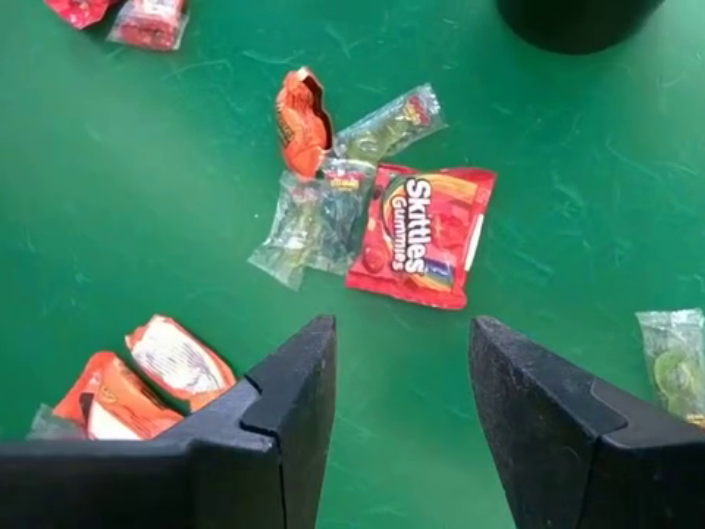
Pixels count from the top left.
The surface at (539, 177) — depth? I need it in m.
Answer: 0.30 meters or so.
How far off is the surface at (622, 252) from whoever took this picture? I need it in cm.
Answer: 28 centimeters or so.
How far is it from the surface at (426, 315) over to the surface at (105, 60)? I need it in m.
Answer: 0.33 meters
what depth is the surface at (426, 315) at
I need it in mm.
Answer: 301 millimeters from the camera.
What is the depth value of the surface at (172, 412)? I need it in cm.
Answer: Roughly 31 centimeters from the viewpoint.
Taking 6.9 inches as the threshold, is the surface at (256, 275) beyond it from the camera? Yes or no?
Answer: Yes
